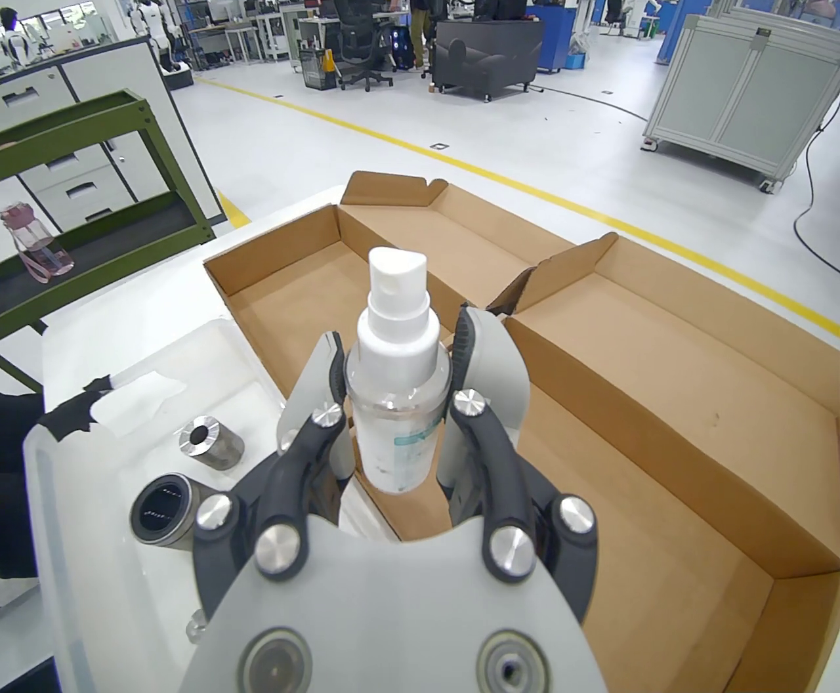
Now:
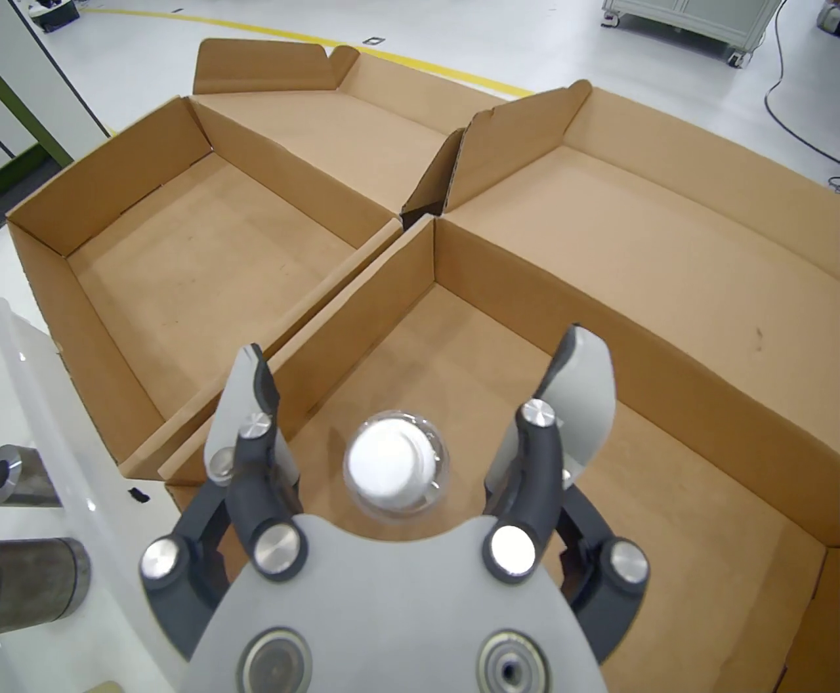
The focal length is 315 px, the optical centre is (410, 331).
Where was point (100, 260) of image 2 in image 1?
[257, 302]
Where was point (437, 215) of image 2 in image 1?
[508, 315]
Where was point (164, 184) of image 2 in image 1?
[305, 257]
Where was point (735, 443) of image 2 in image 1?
[699, 488]
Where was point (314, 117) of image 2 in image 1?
[421, 231]
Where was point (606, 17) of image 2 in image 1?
[646, 142]
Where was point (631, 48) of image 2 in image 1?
[665, 171]
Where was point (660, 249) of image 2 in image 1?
[654, 354]
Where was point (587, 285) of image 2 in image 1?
[601, 370]
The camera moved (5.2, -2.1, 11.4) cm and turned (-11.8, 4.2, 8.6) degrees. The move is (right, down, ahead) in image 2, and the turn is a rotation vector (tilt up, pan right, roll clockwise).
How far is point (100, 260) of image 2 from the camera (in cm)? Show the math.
Match in image 1: (257, 302)
Lens distortion: too large to triangulate
Depth by eye ≈ 30.2 cm
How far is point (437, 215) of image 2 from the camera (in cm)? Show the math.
Match in image 1: (508, 315)
Lens distortion: small
With the camera's turn undone = (508, 315) rotated by (11.8, -4.2, -8.6) degrees = (478, 236)
Disparity in x = 478 - 437 = 41 px
Pixels from centre = 478 - 410 = 68 px
Depth = (focal length × move right - pixels from centre × move ahead) / disparity = (315 × 5.2 - 68 × 11.4) / 41 = (1638 - 775.2) / 41 = 862.8 / 41 = 21.0 cm
